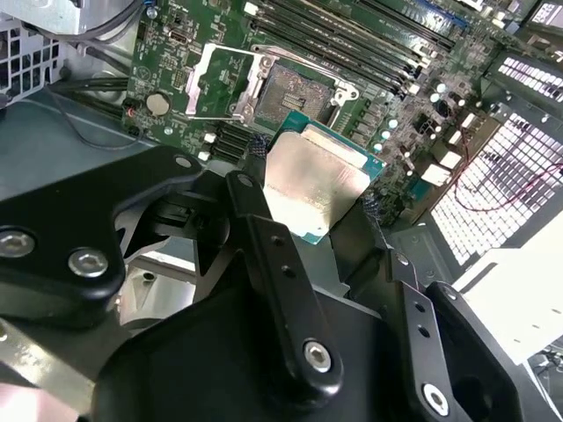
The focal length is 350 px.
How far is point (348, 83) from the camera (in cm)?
30.5
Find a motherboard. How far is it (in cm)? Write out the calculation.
Location: (385, 72)
Endpoints: (124, 112), (480, 112)
Size in pixels = 480 - 124 = 356 px
Actual size: about 32.0 cm
Depth = focal length * actual size / size in pixels = 350 * 32.0 / 356 = 31.5 cm
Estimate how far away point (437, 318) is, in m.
0.107
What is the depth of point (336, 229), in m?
0.154
